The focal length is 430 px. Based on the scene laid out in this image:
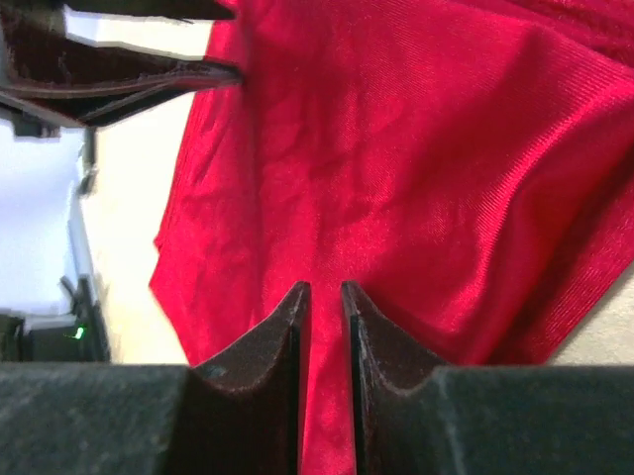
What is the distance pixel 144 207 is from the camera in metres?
0.361

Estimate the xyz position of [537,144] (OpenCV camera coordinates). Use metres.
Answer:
(0.052, -0.022, 0.100)

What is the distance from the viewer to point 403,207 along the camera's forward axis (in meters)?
0.135

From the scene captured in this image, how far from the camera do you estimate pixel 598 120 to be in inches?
3.50

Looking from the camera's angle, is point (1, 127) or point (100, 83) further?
point (1, 127)

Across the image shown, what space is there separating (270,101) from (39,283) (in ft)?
2.641

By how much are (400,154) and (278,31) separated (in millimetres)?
95

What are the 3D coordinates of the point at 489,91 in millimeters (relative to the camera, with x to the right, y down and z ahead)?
(45, -38, 111)

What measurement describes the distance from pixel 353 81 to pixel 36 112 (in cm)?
12.3

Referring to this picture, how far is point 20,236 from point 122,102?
66.8 cm

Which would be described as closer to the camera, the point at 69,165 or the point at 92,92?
the point at 92,92

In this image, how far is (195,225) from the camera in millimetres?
266

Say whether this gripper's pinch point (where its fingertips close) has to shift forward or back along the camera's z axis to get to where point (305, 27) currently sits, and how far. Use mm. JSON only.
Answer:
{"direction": "forward", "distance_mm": 25}

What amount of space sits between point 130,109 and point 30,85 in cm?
8.0

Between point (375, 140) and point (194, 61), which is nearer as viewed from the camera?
point (375, 140)

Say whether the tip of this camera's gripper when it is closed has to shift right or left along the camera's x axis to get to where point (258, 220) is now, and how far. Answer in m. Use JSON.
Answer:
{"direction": "left", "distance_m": 0.032}

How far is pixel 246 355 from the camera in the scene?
83 millimetres

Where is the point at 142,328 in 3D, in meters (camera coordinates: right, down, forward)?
(-0.149, 0.078, 0.370)

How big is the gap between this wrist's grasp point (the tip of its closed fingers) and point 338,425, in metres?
0.053

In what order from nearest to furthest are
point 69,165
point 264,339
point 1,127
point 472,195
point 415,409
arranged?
point 415,409
point 264,339
point 472,195
point 1,127
point 69,165

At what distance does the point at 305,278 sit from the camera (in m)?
0.177

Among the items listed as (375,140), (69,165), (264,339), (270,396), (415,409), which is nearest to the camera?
(415,409)

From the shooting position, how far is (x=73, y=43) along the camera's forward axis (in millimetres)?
149

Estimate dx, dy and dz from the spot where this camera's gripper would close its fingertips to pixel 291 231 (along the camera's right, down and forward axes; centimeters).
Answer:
(-1.4, -2.0, 3.6)

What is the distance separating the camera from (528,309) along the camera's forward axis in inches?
4.07

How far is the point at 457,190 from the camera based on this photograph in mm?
120

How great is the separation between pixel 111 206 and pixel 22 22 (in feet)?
1.142
